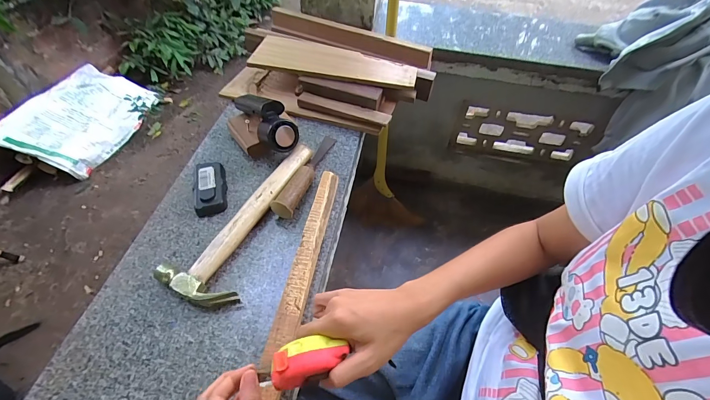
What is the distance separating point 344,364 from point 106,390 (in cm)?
30.9

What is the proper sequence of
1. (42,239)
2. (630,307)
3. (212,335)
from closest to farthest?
1. (630,307)
2. (212,335)
3. (42,239)

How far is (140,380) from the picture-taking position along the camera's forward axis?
15.55 inches

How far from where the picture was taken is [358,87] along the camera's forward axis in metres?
0.68

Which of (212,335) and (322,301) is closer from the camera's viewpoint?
(322,301)

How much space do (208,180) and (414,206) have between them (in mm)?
931

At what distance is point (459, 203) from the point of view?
1.36 m

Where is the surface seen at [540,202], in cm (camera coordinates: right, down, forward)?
(77.4, 1.1, 136.4)

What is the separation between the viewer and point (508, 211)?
135.8 cm

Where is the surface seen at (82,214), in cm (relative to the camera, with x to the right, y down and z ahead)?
(-141.9, 7.6, 170.1)

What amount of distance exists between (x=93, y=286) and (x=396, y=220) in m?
1.40

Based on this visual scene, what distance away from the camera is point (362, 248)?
1.18 metres

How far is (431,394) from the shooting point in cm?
42.3

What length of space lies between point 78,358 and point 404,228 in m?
1.00

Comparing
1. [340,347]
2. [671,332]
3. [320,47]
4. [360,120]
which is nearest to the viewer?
[671,332]

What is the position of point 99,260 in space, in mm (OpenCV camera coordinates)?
(-1210, 285, 1547)

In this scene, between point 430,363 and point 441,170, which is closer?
point 430,363

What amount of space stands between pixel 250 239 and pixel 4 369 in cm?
146.4

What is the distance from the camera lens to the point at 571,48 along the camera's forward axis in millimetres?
960

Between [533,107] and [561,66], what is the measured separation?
9.00 inches

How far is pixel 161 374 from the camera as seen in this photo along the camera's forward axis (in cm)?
39.9

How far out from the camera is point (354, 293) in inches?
13.37

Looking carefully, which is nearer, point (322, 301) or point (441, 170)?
point (322, 301)
